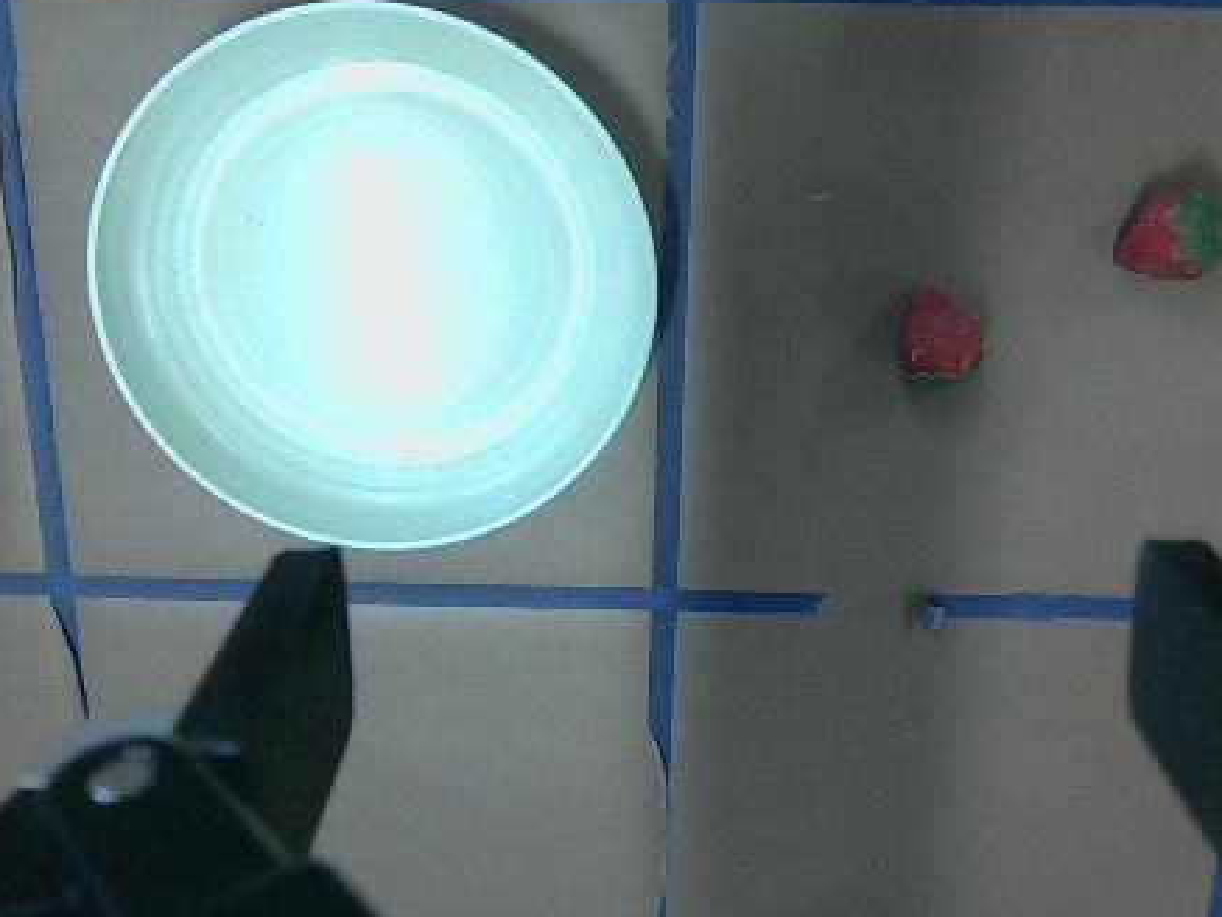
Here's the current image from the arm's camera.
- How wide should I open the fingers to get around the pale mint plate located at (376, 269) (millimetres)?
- 196 millimetres
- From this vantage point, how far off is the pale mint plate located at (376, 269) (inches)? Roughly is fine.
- 18 inches
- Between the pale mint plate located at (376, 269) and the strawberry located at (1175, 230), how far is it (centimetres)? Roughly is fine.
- 28 centimetres
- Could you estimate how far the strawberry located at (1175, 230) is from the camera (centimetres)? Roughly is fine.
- 44 centimetres
